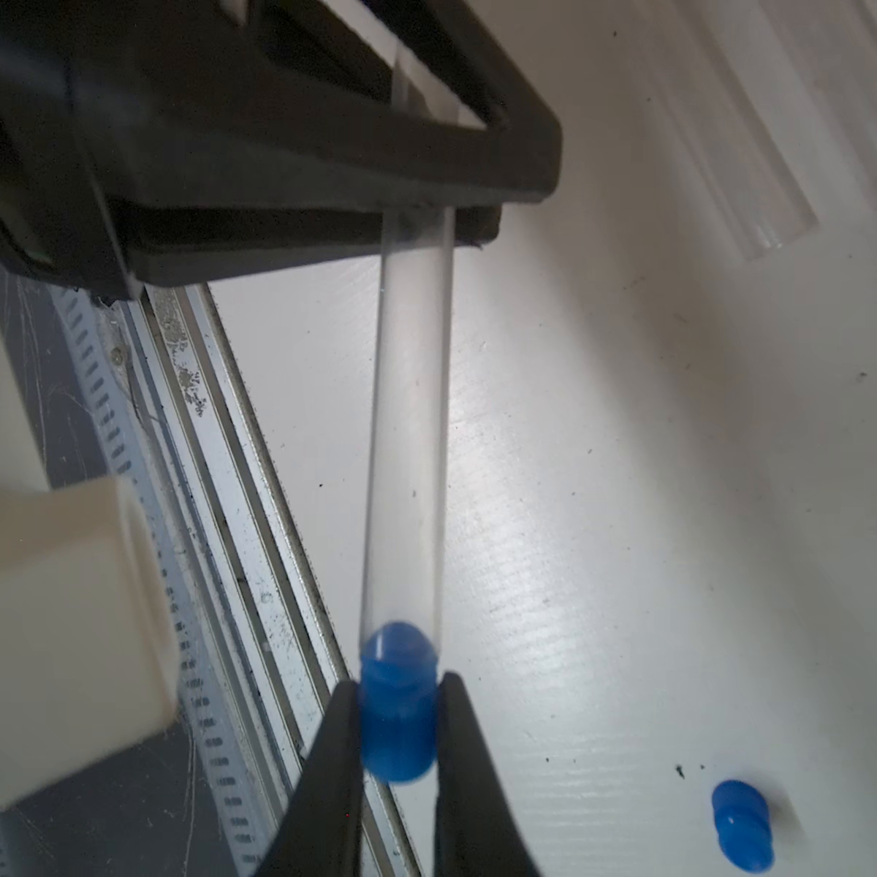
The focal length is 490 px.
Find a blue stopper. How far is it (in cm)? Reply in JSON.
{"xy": [400, 753], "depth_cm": 8.3}
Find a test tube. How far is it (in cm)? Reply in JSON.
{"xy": [867, 99], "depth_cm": 13.3}
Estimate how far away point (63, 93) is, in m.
0.061
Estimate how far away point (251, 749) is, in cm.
27.5
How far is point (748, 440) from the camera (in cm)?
15.3
